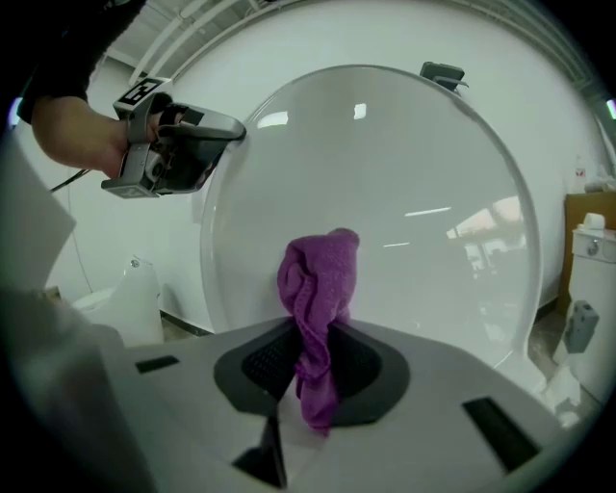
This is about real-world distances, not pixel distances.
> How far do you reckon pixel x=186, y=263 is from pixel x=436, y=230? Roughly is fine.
approx. 39 inches
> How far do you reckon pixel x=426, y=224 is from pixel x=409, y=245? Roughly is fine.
approx. 1 inch
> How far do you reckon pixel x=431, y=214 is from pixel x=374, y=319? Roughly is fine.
approx. 5 inches
